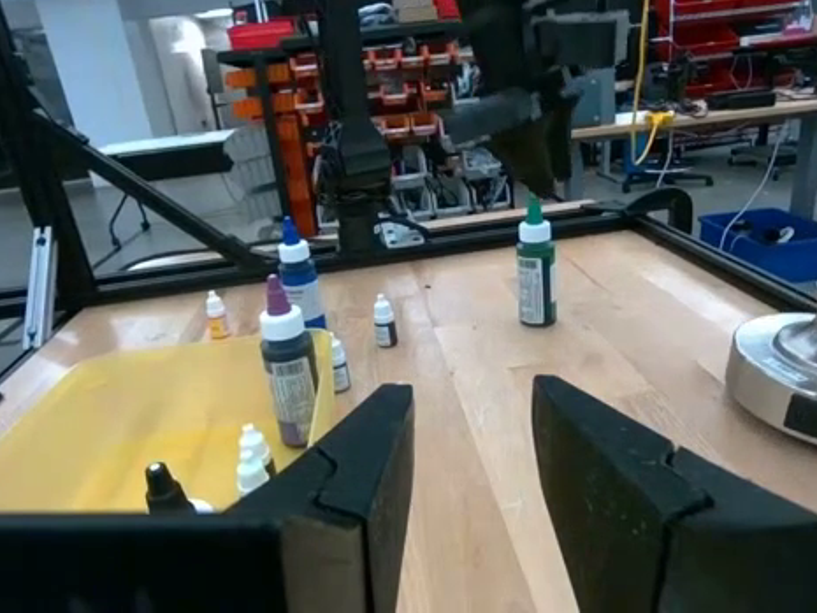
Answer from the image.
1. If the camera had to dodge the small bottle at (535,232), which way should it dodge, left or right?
left
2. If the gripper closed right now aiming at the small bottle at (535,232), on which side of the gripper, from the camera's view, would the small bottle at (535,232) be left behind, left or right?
right
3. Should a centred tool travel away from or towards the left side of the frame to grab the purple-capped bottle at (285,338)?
towards
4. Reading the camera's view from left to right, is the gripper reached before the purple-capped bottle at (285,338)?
no
